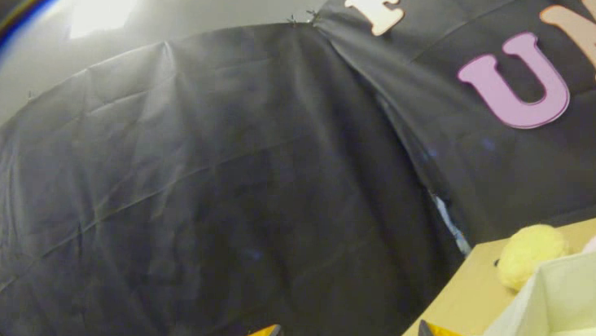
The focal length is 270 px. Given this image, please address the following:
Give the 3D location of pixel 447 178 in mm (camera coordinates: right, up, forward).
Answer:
(542, -22, 875)

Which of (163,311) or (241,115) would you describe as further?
(241,115)

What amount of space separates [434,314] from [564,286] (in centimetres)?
38.9

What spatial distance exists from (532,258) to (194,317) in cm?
75.5

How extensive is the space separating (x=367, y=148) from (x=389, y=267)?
46.6 centimetres

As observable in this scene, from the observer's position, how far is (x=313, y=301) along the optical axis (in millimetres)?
598

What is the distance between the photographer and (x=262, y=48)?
3.253 feet

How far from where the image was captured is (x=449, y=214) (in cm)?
89.4

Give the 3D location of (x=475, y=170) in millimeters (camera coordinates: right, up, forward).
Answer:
(596, 21, 775)

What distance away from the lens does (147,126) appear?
27.68 inches

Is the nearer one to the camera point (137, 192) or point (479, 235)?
point (137, 192)

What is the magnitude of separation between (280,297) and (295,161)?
0.432 meters

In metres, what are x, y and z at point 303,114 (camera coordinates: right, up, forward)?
(0.011, 0.205, 0.881)

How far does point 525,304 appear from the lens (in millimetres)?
164

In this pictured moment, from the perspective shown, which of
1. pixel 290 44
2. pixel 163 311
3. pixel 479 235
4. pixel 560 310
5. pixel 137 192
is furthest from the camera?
pixel 290 44

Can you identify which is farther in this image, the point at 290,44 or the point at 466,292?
the point at 290,44

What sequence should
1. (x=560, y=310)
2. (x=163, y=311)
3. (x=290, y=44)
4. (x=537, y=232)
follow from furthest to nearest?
1. (x=290, y=44)
2. (x=163, y=311)
3. (x=537, y=232)
4. (x=560, y=310)

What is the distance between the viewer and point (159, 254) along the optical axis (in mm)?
554

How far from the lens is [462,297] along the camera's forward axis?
0.481 metres

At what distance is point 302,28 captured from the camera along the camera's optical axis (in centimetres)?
115.4

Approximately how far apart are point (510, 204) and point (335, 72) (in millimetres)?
874

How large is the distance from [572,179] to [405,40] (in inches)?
31.33

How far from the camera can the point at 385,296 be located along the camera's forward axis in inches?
25.45
